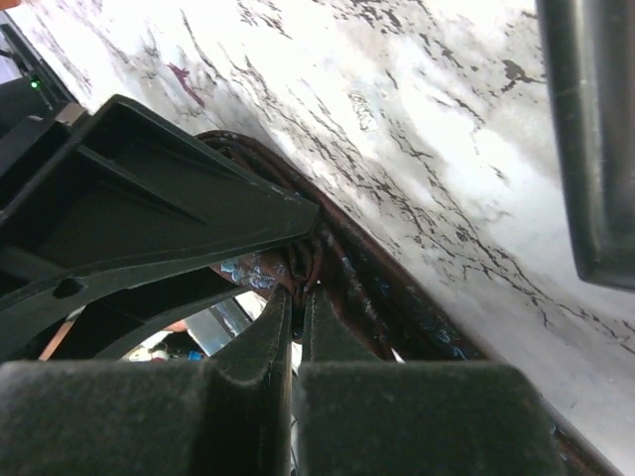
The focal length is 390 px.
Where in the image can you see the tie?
[397,298]

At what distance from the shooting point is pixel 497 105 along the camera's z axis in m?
0.077

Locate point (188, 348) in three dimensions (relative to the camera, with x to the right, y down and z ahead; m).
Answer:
(-0.366, 0.300, 1.074)

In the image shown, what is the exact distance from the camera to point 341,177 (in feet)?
0.427

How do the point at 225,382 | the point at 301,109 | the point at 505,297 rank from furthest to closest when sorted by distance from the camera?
1. the point at 301,109
2. the point at 505,297
3. the point at 225,382

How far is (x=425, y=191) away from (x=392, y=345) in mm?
67

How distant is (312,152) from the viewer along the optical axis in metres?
0.135

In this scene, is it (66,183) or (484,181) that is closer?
(484,181)

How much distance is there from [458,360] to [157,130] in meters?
0.130

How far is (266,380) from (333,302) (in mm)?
88

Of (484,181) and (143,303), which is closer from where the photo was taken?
(484,181)

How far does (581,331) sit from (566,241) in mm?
26

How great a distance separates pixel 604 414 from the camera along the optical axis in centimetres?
10.2

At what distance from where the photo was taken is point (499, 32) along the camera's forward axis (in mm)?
70

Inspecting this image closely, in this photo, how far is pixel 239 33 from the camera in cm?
12.8

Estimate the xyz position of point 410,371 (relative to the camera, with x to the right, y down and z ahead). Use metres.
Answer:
(0.008, 0.011, 0.033)

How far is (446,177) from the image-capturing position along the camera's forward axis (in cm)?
9.7

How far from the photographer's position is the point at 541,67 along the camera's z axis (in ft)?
0.222
